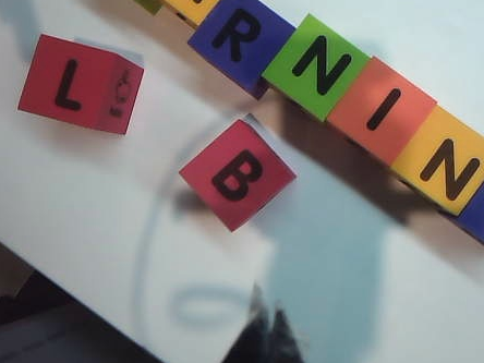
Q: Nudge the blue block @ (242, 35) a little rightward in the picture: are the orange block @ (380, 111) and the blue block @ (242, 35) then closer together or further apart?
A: Closer together.
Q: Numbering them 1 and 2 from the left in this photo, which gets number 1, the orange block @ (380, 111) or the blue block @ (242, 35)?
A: The blue block.
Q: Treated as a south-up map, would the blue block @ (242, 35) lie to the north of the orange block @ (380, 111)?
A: No.
